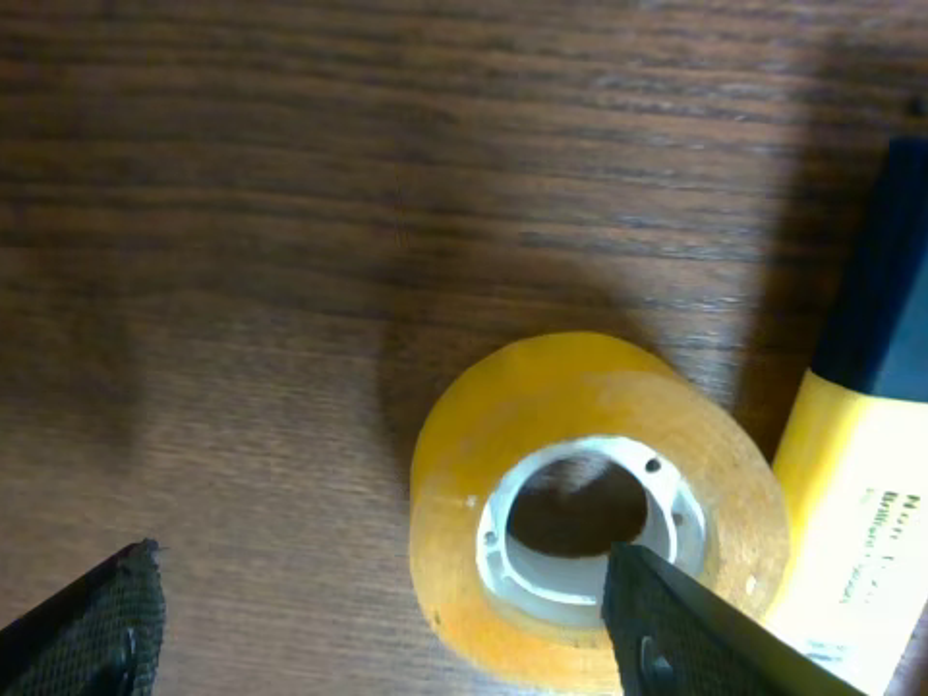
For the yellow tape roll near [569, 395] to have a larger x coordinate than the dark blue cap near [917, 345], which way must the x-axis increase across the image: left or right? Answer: left
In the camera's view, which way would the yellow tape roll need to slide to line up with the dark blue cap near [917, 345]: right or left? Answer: right
